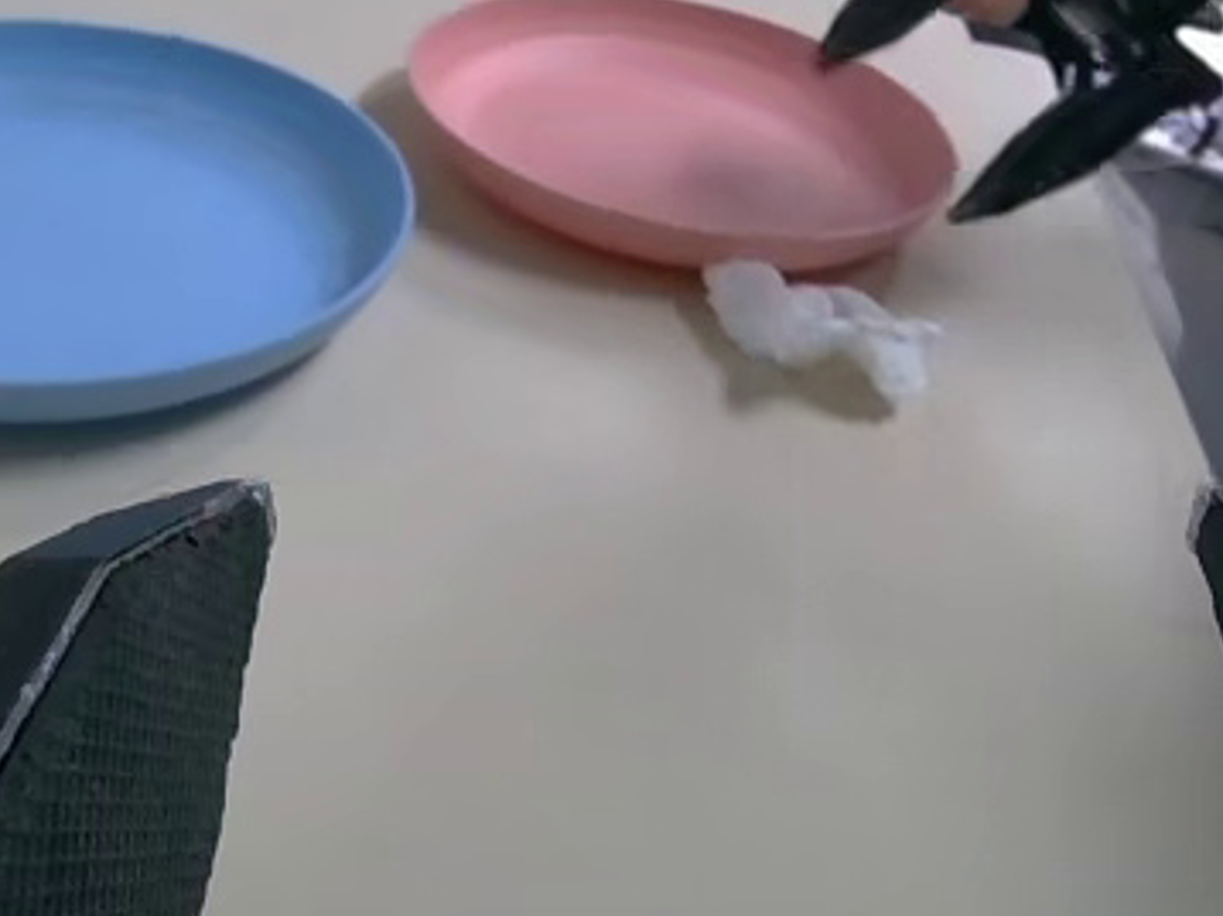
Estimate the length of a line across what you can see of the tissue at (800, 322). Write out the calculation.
Physical size ≈ 6.4 cm
Opposite edges: (707, 288), (926, 368)
Apparent size = √((926 - 707)² + (368 - 288)²) = 233 px
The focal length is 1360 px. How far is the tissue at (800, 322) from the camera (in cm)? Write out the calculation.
Depth = focal length × physical size / apparent size = 1360 × 6.4 / 233 = 37.4 cm
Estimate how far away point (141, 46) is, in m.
0.411
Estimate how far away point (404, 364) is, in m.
0.340
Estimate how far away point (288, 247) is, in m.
0.361
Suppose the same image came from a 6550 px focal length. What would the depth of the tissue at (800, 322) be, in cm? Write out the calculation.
Depth = focal length × physical size / apparent size = 6550 × 6.4 / 233 = 179.9 cm
